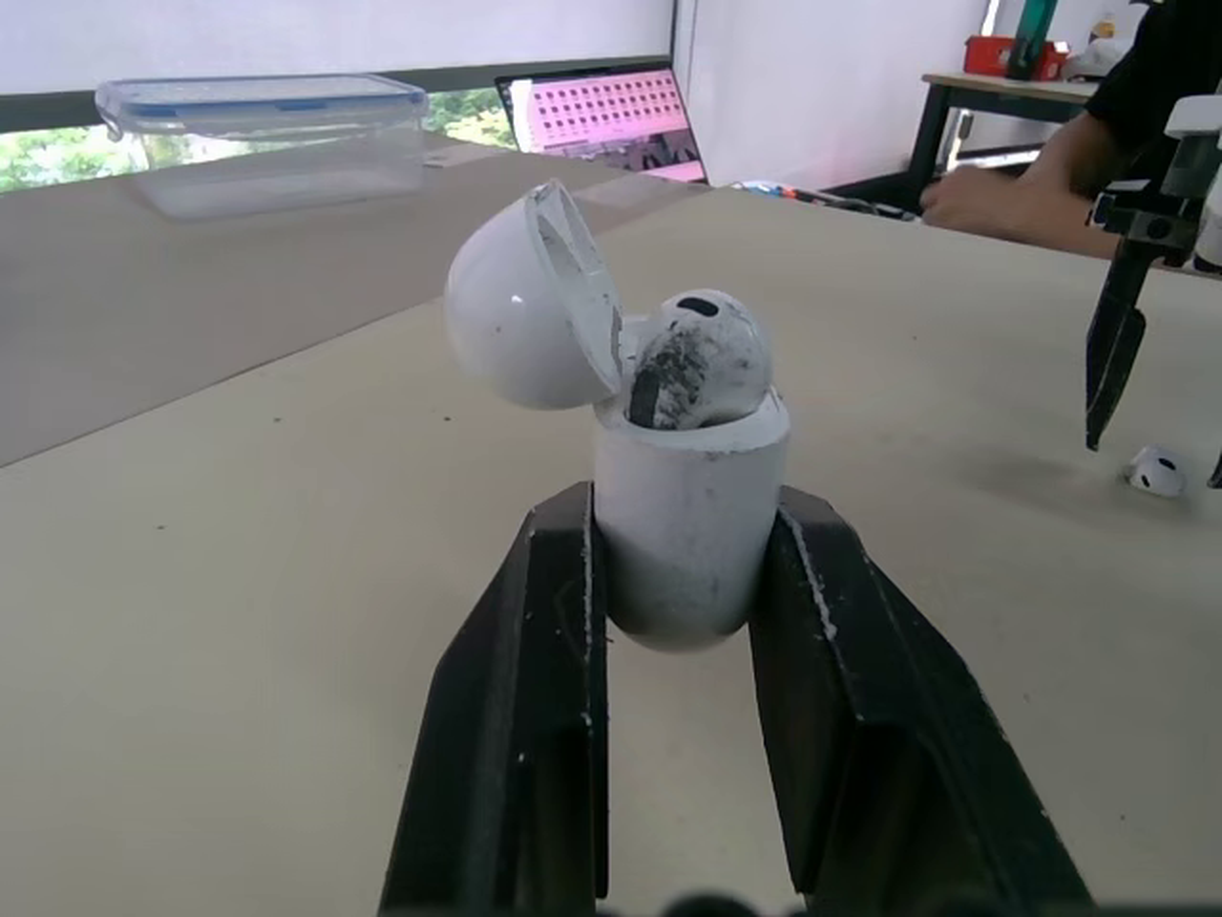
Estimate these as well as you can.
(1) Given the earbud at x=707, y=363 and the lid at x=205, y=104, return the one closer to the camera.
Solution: earbud
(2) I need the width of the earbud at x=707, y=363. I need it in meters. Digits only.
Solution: 0.013
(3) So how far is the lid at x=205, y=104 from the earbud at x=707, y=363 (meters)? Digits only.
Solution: 0.511
